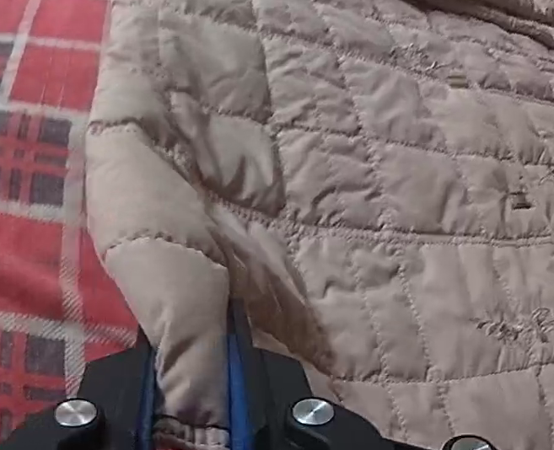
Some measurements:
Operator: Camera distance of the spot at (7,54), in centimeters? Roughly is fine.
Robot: 22 centimeters
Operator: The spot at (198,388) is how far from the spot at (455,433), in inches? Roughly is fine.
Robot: 5 inches
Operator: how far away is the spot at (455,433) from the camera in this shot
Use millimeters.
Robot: 174 millimeters
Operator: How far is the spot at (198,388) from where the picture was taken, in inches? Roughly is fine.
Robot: 4 inches
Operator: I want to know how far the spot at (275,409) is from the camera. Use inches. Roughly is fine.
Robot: 3 inches
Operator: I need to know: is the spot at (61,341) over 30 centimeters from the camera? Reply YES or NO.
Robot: NO
